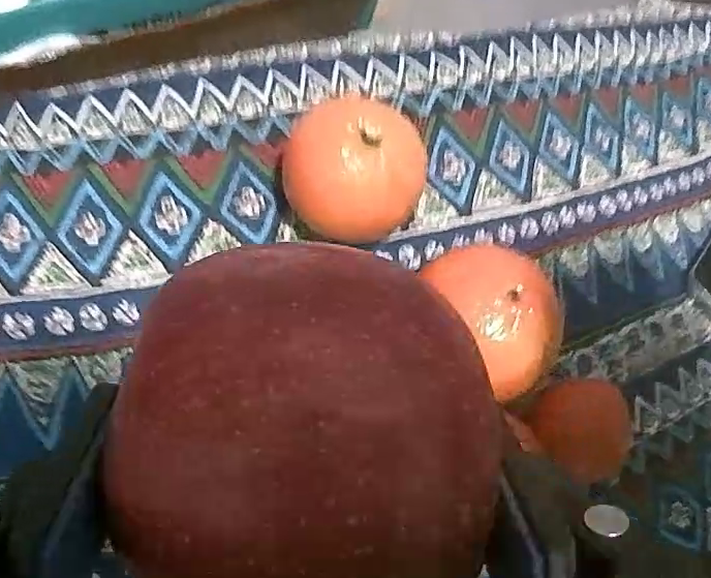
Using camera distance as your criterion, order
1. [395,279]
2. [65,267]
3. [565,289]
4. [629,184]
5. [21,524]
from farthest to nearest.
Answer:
[629,184], [565,289], [65,267], [395,279], [21,524]

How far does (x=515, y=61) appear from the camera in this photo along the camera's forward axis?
1.105ft

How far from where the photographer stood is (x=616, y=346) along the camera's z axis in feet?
0.987

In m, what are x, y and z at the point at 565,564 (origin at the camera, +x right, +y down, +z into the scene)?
(0.027, 0.035, 0.072)

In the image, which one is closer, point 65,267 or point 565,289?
point 65,267

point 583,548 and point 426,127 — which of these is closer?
point 583,548

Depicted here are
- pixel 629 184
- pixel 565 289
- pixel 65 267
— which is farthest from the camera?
pixel 629 184

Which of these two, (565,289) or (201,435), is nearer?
(201,435)

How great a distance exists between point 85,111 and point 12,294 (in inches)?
3.68

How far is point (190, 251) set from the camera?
0.266 meters

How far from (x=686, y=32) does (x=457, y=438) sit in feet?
1.433

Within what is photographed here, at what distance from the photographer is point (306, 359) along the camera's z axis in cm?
8.3

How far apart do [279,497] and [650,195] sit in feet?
1.112

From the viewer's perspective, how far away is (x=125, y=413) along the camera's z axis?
0.277 ft

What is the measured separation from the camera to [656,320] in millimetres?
313

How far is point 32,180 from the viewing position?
24.8 cm

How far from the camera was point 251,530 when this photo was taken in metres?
0.076

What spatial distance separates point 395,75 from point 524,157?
8.4 centimetres

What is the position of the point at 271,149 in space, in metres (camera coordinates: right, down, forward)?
(-0.039, -0.066, 0.293)

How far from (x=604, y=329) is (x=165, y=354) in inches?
10.53

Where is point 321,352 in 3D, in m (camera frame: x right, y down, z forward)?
(-0.004, 0.008, 0.084)

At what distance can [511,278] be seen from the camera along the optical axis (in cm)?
24.1
